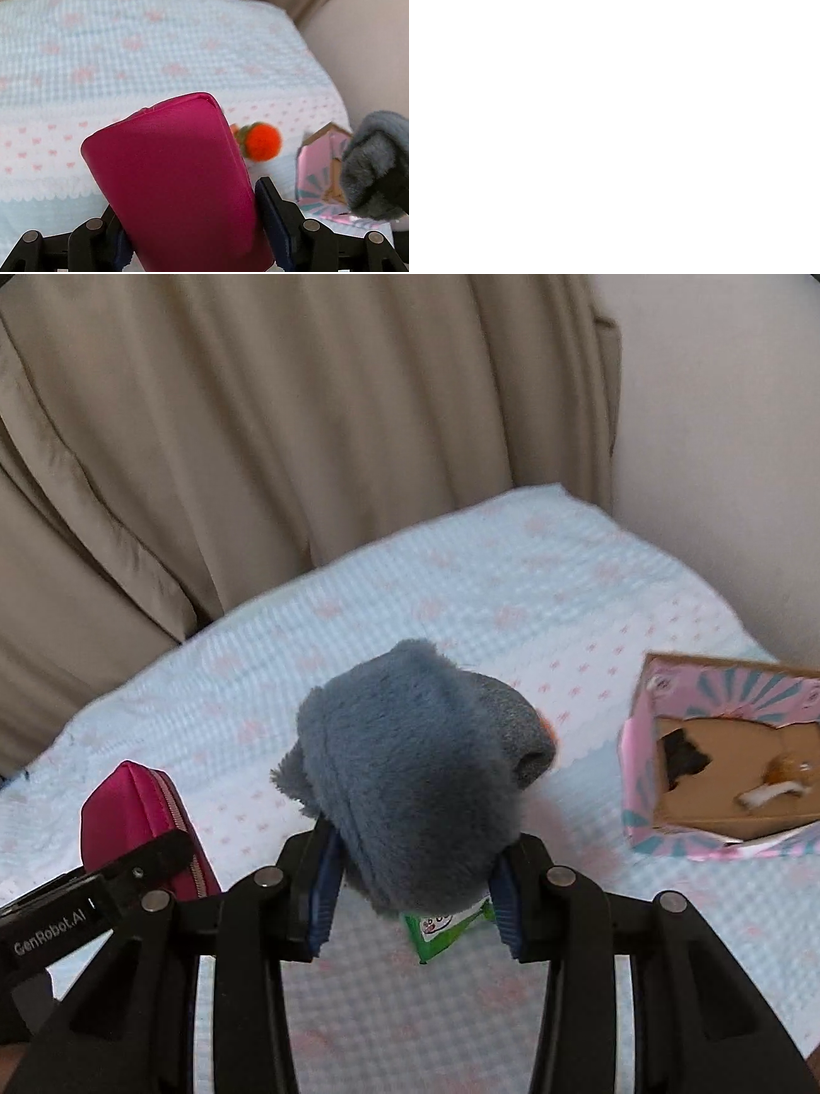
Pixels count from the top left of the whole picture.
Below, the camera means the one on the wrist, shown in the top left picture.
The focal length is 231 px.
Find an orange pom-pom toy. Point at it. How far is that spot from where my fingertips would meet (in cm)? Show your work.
Where the fingertips would meet: pixel (202, 184), depth ≈ 13.1 cm
Orange pom-pom toy: pixel (260, 142), depth ≈ 44.3 cm
Forward = object depth − fingertip depth = 44.3 − 13.1 = 31.2 cm
Right of the fingertips ≈ 11.3 cm
Down from the fingertips ≈ 0.0 cm
Straight-line distance = √(forward² + right² + down²) = √(31.2² + 11.3² + 0.0²) = 33.2 cm
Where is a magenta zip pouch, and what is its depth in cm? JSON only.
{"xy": [177, 204], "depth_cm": 8.4}
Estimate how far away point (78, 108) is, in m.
0.405
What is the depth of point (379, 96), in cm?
64.0
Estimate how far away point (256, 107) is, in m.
0.546
